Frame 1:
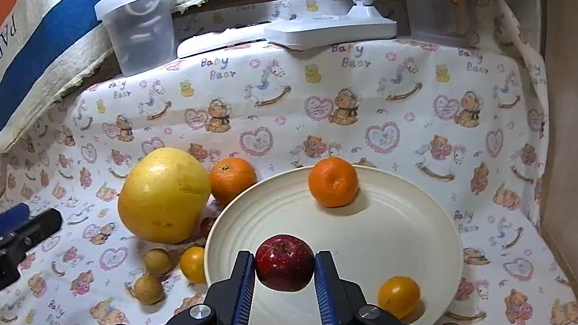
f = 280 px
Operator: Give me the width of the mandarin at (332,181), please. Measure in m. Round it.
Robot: 0.04 m
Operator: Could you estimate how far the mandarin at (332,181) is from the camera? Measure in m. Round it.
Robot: 0.24 m
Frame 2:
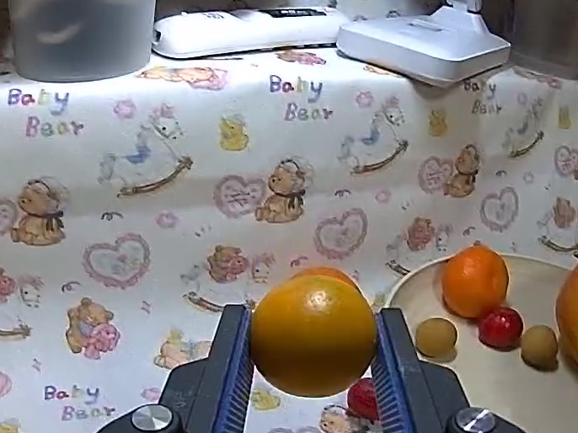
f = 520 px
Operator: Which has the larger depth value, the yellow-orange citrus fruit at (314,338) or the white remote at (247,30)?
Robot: the white remote
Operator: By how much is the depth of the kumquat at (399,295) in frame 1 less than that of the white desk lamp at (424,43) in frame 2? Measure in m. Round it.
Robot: 0.14 m
